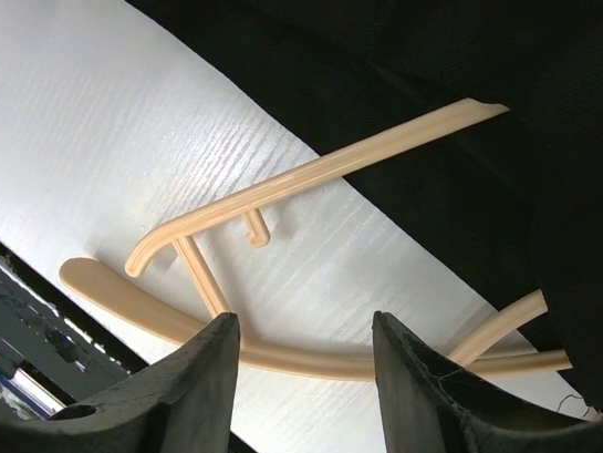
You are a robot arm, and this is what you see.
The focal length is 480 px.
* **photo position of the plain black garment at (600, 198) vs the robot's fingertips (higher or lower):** higher
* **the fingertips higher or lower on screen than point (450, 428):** higher
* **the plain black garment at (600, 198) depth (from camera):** 14.7 centimeters
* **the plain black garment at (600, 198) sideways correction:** 9.1 centimeters to the right
